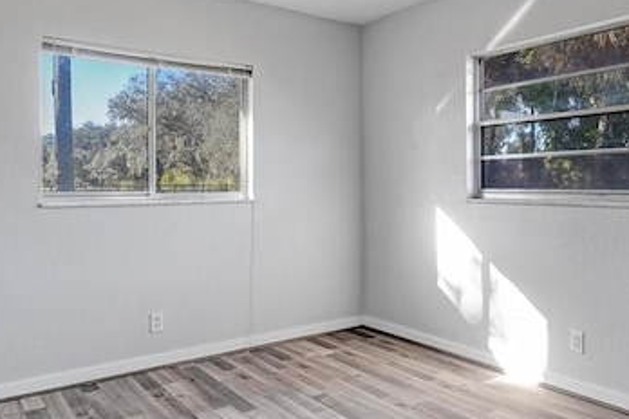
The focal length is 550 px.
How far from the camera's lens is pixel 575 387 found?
2.97 metres

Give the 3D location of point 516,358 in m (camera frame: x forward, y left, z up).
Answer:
(3.30, -1.24, -0.91)

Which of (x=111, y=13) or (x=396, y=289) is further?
(x=396, y=289)

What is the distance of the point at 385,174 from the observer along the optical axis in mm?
4275

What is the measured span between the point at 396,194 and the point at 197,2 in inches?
77.4

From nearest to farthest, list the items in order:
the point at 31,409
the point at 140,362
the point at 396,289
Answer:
the point at 31,409
the point at 140,362
the point at 396,289

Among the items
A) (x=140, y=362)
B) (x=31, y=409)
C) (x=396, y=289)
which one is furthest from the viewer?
(x=396, y=289)

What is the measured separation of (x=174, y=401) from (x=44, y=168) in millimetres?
1532

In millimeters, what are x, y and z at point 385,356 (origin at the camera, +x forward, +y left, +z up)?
(3747, -498, -998)

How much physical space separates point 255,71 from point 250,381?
6.95 ft

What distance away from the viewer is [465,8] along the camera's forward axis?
354cm

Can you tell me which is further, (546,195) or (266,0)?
(266,0)

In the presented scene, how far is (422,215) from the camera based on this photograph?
13.0ft

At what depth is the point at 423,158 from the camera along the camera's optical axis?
3.92 metres

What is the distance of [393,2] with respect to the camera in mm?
3861

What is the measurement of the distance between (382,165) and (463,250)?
1.03m

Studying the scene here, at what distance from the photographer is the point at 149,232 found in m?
3.58

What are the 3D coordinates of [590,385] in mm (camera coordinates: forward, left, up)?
(2899, -1494, -948)

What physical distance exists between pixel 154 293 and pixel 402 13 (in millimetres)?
2663

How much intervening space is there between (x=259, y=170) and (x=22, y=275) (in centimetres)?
161

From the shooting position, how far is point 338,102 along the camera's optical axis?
14.3 ft

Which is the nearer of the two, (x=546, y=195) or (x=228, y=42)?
(x=546, y=195)

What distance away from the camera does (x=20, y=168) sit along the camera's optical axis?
3151 millimetres
